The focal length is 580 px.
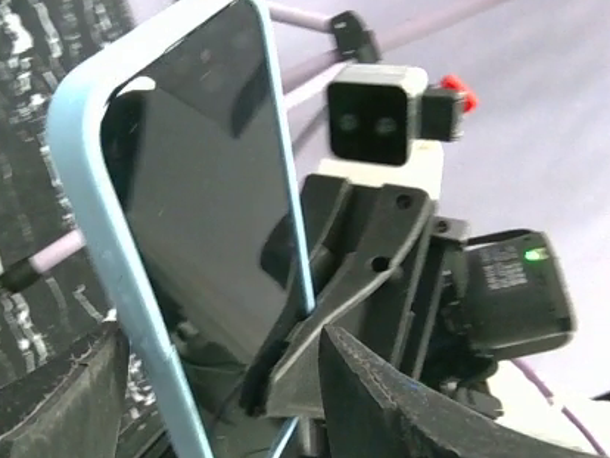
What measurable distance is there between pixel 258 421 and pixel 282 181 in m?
0.077

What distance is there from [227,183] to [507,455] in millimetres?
95

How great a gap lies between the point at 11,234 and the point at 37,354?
8.9 cm

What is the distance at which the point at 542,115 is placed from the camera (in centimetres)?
66.8

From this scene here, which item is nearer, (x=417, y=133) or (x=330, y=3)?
(x=417, y=133)

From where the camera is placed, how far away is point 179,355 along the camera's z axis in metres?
0.133

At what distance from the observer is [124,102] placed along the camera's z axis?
0.343 feet

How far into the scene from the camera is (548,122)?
0.669m

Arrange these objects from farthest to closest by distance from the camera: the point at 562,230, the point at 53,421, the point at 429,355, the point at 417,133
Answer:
the point at 562,230
the point at 429,355
the point at 417,133
the point at 53,421

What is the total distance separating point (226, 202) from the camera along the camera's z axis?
14.6cm

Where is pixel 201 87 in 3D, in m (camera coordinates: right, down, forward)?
(-0.023, -0.031, 0.128)

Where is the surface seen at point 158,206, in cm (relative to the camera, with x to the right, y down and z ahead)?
(-3.1, -0.5, 11.9)

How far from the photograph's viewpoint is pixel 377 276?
22.8cm

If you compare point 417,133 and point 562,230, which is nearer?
point 417,133

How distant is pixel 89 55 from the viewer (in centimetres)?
59.0

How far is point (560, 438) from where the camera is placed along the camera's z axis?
1.372ft

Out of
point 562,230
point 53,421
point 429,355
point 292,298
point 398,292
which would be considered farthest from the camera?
point 562,230

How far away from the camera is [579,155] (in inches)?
26.40

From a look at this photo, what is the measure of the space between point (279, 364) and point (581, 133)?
586 millimetres

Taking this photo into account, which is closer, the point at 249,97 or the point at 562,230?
the point at 249,97

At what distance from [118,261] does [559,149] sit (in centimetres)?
64.9

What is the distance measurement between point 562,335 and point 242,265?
216 millimetres

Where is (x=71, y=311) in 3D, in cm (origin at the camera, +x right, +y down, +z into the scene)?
(-18.4, 6.5, 43.4)
